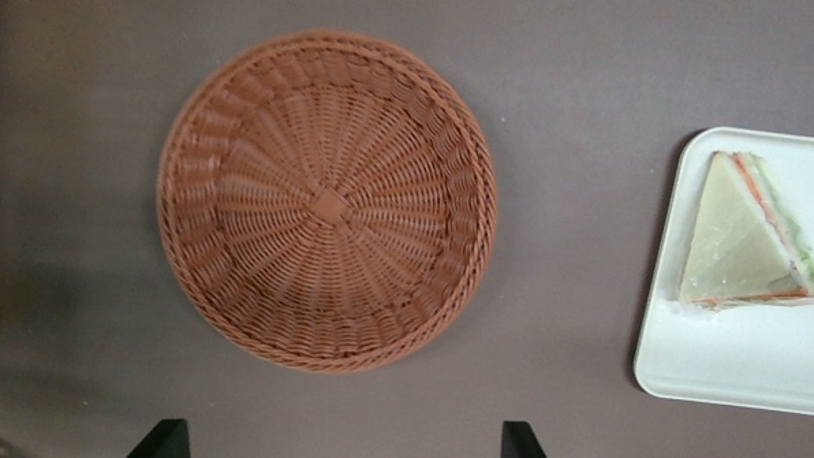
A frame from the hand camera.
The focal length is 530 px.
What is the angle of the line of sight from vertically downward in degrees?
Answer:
8 deg
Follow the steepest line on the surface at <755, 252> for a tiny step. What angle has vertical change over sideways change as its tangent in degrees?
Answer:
72 deg
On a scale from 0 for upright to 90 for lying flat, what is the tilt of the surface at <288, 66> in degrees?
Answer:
30 deg
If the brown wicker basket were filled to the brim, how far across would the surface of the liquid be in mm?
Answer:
274 mm
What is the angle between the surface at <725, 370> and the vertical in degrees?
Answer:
90 deg
